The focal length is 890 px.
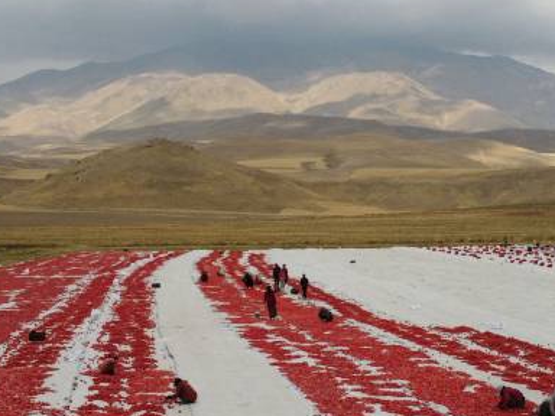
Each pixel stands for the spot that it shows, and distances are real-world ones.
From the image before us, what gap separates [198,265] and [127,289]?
14541mm

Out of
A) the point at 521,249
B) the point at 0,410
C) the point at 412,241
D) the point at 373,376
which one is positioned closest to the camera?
the point at 0,410

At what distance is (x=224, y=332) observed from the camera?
82.2 ft

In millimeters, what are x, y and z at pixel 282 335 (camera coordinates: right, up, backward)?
(145, -3516, -24422)

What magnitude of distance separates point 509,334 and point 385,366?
6629mm

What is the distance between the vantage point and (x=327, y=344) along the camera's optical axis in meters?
22.9

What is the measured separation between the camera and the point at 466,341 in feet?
77.0

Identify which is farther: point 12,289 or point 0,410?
point 12,289

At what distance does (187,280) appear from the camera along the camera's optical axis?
136 ft

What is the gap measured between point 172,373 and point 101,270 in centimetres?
3026

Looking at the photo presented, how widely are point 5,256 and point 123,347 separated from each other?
43238 millimetres

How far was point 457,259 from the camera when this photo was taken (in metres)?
54.4

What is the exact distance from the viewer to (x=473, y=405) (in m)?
15.7

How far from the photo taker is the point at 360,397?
53.7 feet

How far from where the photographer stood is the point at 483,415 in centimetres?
1490

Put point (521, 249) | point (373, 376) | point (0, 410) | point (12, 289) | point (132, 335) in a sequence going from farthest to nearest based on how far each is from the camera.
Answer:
1. point (521, 249)
2. point (12, 289)
3. point (132, 335)
4. point (373, 376)
5. point (0, 410)

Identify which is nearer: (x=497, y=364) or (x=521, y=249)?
(x=497, y=364)

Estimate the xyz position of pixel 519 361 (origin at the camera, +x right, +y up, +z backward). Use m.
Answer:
(5.51, -3.52, -20.22)

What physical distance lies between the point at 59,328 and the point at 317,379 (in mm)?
10195

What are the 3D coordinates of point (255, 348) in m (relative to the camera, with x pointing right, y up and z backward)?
(-0.55, -3.52, -22.23)

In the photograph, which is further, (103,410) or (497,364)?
(497,364)

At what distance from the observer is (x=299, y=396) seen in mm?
16619

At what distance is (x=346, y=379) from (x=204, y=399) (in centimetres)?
321
